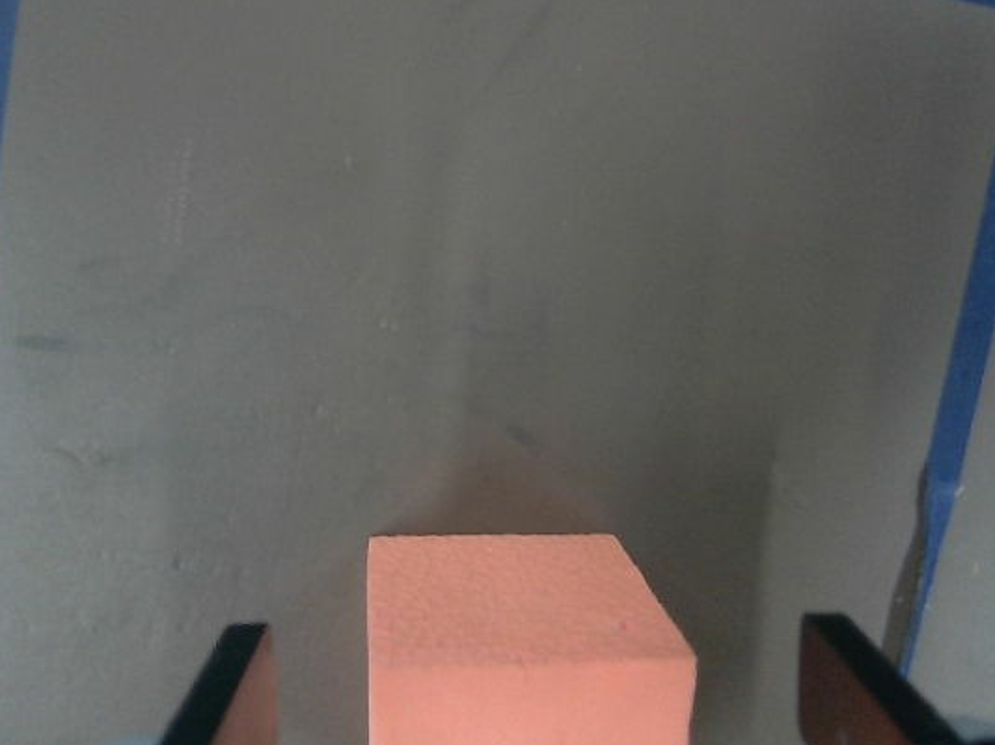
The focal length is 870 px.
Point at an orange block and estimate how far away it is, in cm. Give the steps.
Position in the image: (526, 650)
Edge pixels: (369, 652), (692, 652)
Size in pixels = 692 − 369 = 323 px
Real size ≈ 5.8 cm
Depth = focal length × real size / size in pixels = 870 × 5.8 / 323 = 15.6 cm
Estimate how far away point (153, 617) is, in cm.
20.3
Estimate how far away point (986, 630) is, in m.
0.223
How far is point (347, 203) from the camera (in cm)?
19.5
